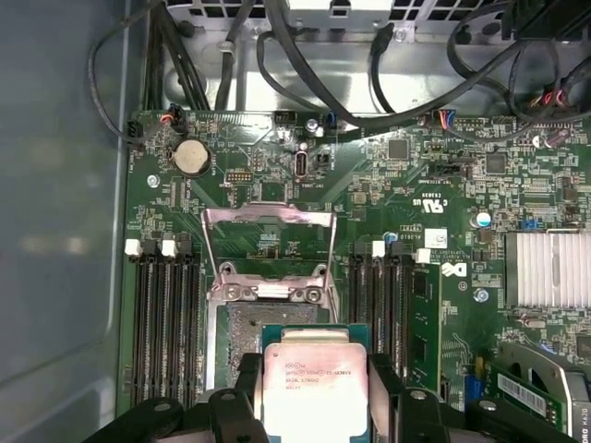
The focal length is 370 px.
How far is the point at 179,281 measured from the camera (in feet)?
0.698

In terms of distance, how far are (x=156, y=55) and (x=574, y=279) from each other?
0.288m

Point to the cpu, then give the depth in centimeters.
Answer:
(314,378), 15.2 centimeters

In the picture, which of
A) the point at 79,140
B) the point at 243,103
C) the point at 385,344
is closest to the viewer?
the point at 79,140

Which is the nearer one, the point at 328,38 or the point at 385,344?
the point at 385,344

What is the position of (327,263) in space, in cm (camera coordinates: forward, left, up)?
(21.3, -2.0, -2.2)

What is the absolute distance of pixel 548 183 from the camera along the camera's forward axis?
8.46 inches

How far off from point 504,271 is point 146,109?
24.1 centimetres

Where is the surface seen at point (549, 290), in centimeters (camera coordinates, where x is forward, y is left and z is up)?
(20.4, -14.4, -3.6)

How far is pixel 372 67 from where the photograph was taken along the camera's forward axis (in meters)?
0.228

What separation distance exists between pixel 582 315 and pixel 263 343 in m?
0.188

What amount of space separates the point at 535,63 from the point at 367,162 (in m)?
0.122

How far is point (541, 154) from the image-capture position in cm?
21.6

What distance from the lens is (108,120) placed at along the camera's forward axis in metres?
0.189

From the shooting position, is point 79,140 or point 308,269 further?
point 308,269

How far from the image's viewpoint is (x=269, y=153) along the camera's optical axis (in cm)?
21.9

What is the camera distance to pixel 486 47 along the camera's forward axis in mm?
236

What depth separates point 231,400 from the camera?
106 mm
